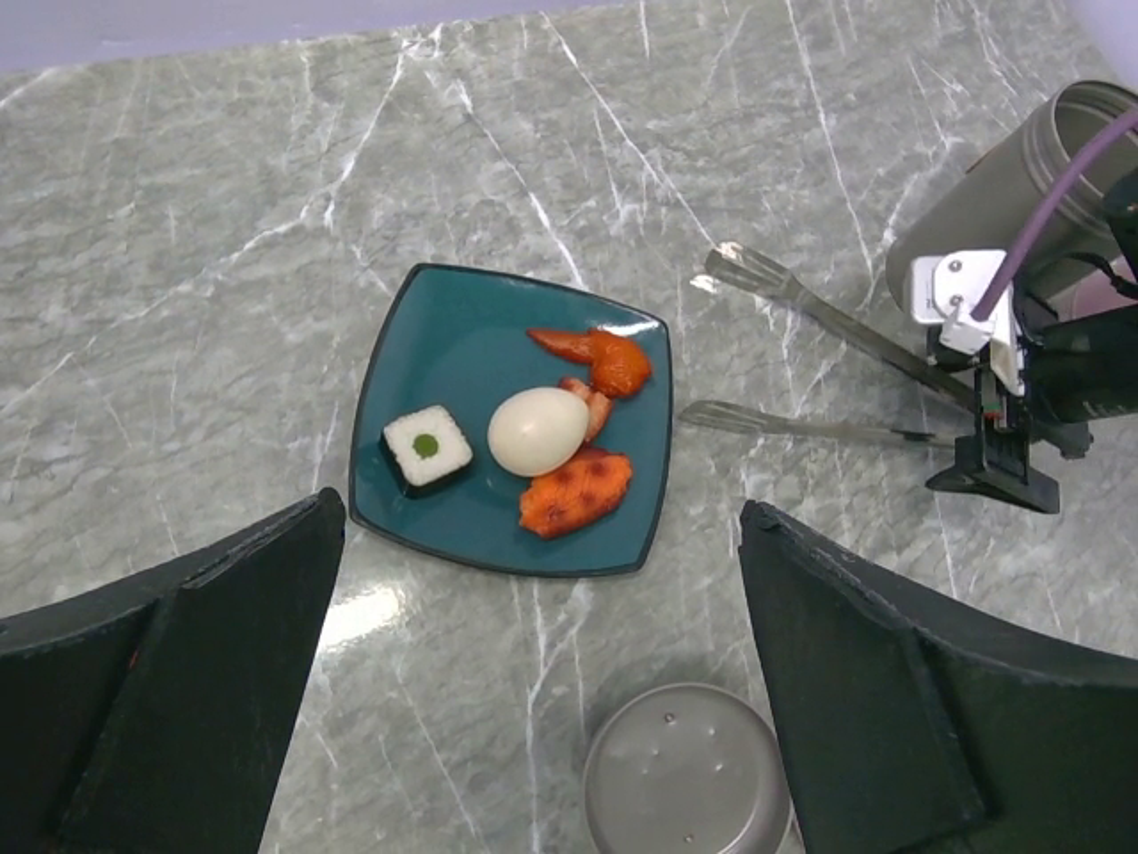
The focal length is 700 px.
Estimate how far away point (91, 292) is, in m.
0.412
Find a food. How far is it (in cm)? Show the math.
Pixel: (566, 499)
Opposite edges: (522, 526), (628, 461)
Apparent span = √((628 − 522)² + (526 − 461)²) = 124 px
Real span ≈ 7.5 cm
Distance = focal length × real span / apparent span = 700 × 7.5 / 124 = 42.3 cm
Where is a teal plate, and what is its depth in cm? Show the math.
Pixel: (456, 347)
Opposite edges: (363, 391), (668, 460)
Apparent span = √((668 − 363)² + (460 − 391)²) = 313 px
Real span ≈ 18.7 cm
Distance = focal length × real span / apparent span = 700 × 18.7 / 313 = 41.8 cm
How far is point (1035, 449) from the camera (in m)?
0.513
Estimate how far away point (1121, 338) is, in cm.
34.8
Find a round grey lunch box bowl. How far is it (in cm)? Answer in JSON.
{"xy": [685, 778], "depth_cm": 37.9}
